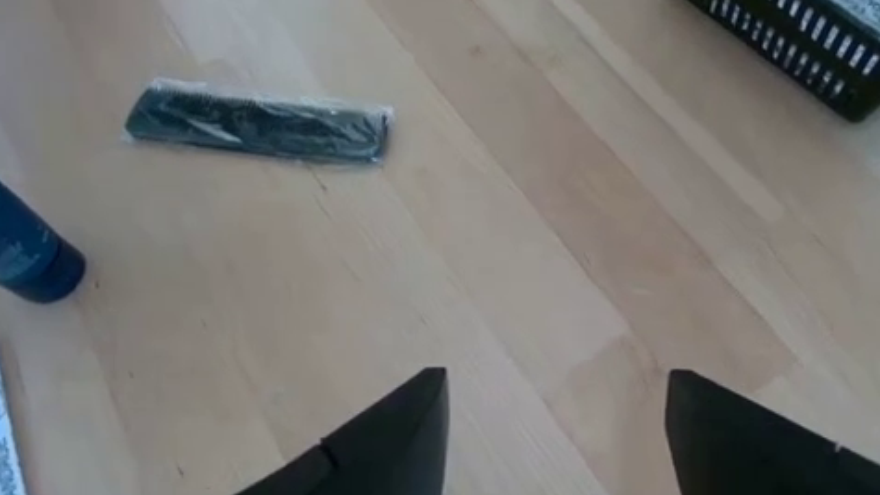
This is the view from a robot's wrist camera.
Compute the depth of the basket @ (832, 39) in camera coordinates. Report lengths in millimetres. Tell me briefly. About 259 millimetres from the camera.
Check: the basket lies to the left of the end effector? no
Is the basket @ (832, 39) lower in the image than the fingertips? No.
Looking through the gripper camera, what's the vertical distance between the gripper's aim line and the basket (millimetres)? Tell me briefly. 67 millimetres up relative to the gripper axis.
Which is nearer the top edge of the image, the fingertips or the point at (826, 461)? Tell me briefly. The fingertips are nearer the top of the image than the point at (826, 461).
